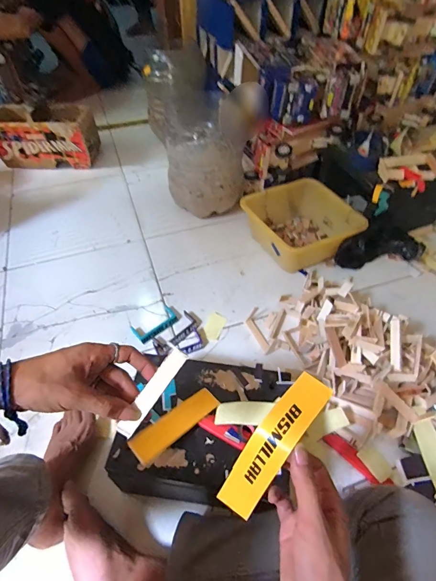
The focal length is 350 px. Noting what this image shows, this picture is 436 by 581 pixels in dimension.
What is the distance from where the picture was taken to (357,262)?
959 millimetres

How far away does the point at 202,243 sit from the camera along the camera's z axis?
3.459 feet

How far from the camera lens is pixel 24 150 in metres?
1.269

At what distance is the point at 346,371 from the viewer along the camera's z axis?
72.4cm

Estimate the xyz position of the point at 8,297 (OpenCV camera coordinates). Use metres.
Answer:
(-0.555, 0.018, 0.923)

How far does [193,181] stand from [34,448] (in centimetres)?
76.9

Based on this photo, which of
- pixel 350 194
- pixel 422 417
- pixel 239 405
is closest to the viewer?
pixel 239 405

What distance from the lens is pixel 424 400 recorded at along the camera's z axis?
676mm

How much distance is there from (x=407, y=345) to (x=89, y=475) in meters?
0.682

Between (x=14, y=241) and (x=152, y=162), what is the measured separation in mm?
590

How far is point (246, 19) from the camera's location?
1.115m

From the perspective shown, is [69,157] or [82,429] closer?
[82,429]

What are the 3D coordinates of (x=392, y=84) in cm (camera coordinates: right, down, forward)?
(51.2, -60.3, 102.2)

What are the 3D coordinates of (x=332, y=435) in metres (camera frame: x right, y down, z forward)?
(0.226, 0.285, 0.686)

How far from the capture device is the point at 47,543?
1.779ft

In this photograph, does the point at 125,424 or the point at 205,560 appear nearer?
the point at 125,424

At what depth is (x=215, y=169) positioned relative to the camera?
0.982 meters

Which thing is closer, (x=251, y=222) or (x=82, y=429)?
(x=82, y=429)

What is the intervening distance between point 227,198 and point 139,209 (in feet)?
0.994

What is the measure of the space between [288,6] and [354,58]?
0.294 meters

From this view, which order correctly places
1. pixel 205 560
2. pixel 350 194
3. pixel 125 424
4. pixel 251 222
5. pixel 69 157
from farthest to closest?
1. pixel 69 157
2. pixel 350 194
3. pixel 251 222
4. pixel 205 560
5. pixel 125 424

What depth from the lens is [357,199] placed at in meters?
1.199

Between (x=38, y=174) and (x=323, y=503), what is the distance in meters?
1.390
